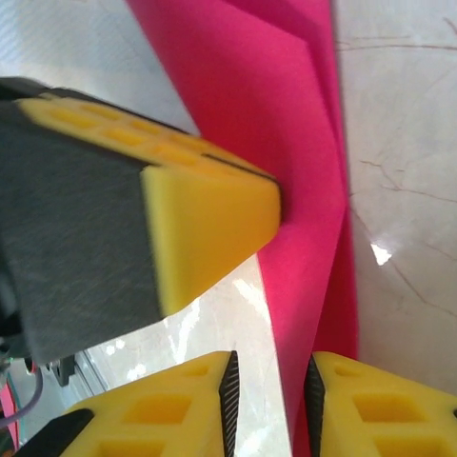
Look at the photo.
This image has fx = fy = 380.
[request] What lateral and vertical jog brings the TCP onto the line toward the pink paper @ x=249, y=66? Reply in plain English.
[reply] Move 0.2 inches to the left and 2.7 inches up to align with the pink paper @ x=249, y=66.
